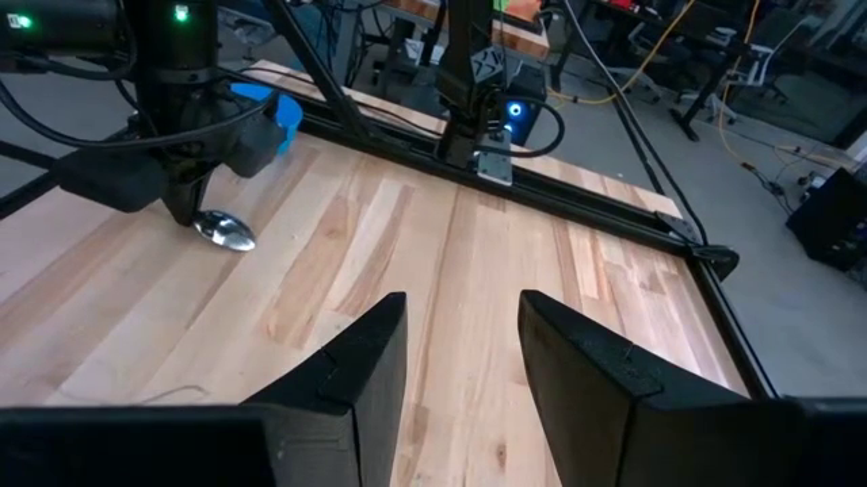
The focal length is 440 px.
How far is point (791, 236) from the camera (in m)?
3.047
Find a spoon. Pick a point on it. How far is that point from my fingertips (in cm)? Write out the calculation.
Where the fingertips would meet: pixel (474, 317), depth ≈ 10.9 cm
Spoon: pixel (222, 232), depth ≈ 41.6 cm
Ahead = object depth - fingertip depth = 41.6 - 10.9 = 30.7 cm
Right of the fingertips ≈ -20.8 cm
Down from the fingertips ≈ -2.8 cm
Total distance = √(ahead² + right² + down²) = √(30.7² + (-20.8)² + (-2.8)²) = 37.2 cm
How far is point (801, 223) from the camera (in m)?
2.998
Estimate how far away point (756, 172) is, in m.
3.797
